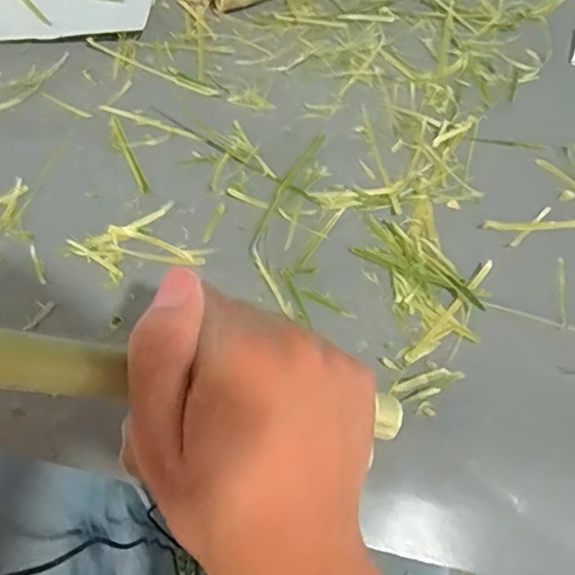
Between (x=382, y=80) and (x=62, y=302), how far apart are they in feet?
0.817

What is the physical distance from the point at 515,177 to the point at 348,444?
8.87 inches

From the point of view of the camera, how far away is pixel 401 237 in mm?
341

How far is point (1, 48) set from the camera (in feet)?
1.223

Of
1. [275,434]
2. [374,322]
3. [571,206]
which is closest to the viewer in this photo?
[275,434]

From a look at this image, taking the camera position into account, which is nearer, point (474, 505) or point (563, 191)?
point (474, 505)

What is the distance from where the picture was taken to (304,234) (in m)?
0.338

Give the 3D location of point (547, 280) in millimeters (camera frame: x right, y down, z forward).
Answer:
(145, -4, 340)

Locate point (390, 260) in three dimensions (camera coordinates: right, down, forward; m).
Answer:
(0.058, -0.015, 0.335)

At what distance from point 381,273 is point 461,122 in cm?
12.3

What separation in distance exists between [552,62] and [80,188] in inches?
12.81

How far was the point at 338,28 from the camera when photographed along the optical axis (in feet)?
1.333

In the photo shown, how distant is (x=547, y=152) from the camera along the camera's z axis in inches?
14.78

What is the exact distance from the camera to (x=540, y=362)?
31.6 centimetres

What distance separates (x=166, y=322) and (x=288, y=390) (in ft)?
0.159

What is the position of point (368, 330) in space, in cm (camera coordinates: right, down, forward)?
(4.2, 2.2, 31.5)

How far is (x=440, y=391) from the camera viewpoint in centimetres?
30.3

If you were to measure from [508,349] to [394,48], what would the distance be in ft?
0.717

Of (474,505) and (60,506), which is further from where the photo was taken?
(60,506)

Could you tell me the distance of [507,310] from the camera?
12.89 inches

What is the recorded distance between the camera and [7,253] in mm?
312

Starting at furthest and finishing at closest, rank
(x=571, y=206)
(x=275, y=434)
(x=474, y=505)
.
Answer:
(x=571, y=206), (x=474, y=505), (x=275, y=434)

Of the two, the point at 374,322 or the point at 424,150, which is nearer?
the point at 374,322
